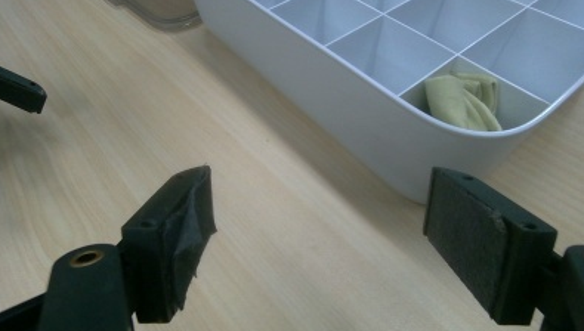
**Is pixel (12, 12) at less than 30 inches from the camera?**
yes

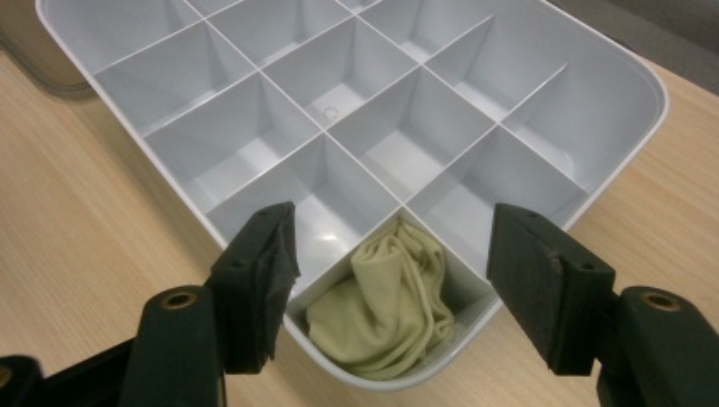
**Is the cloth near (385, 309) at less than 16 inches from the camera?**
yes

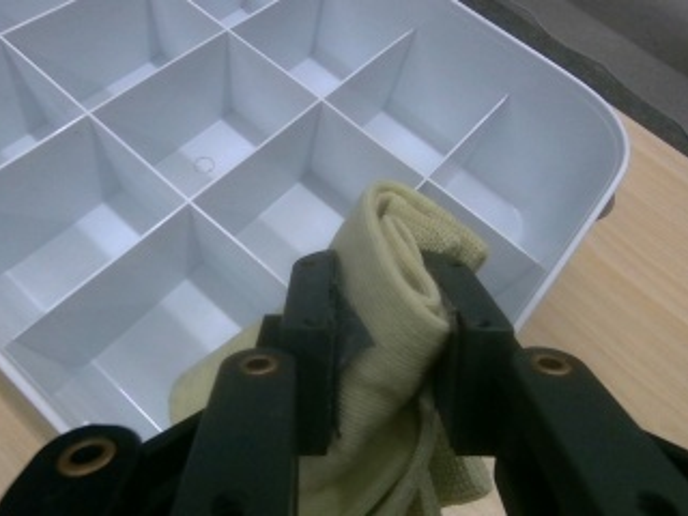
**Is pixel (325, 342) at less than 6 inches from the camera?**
yes

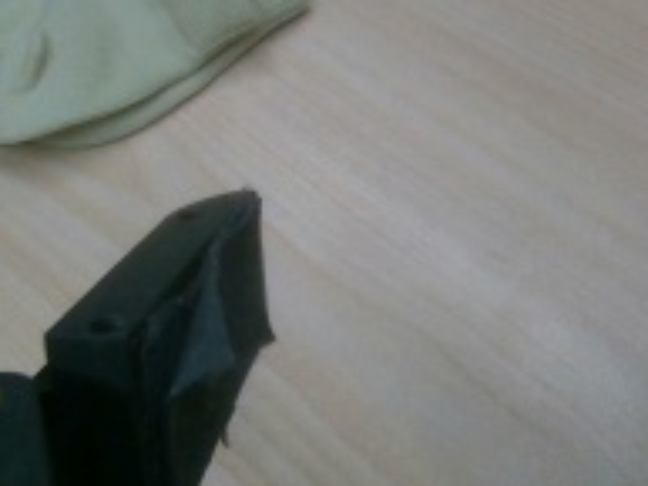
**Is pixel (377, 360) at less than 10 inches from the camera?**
yes

